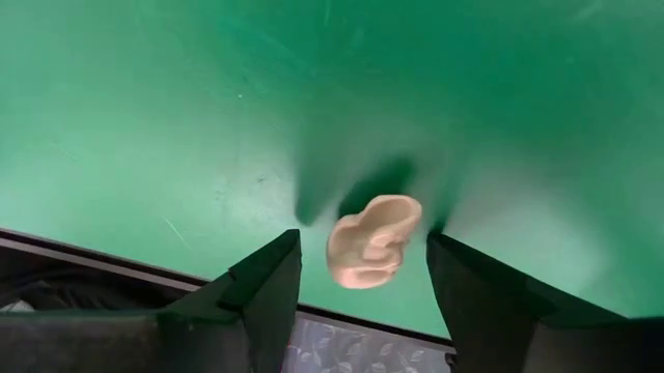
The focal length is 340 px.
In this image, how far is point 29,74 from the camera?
82 mm

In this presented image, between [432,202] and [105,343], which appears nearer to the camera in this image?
[105,343]

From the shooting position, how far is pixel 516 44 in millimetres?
69

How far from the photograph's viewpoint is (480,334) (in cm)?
7.3

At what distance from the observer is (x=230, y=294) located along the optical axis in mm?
65

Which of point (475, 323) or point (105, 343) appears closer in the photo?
point (105, 343)

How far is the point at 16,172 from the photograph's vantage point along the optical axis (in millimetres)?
105

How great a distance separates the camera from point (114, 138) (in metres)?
0.093

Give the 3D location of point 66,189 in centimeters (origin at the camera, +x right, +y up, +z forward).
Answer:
(-8.7, 0.0, 10.8)

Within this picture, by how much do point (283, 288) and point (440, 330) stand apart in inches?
3.50

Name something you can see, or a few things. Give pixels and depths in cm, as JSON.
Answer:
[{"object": "cream trinket", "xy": [374, 240], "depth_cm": 9.1}]

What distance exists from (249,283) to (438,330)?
0.334ft

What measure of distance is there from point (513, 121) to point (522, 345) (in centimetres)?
4.9

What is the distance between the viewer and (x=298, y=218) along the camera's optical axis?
0.344 feet

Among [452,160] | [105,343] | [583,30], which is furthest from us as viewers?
[452,160]

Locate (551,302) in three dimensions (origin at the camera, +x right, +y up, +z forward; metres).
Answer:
(0.039, -0.021, 0.061)

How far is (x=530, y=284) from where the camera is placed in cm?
6.9

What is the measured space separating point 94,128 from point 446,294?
10.6cm
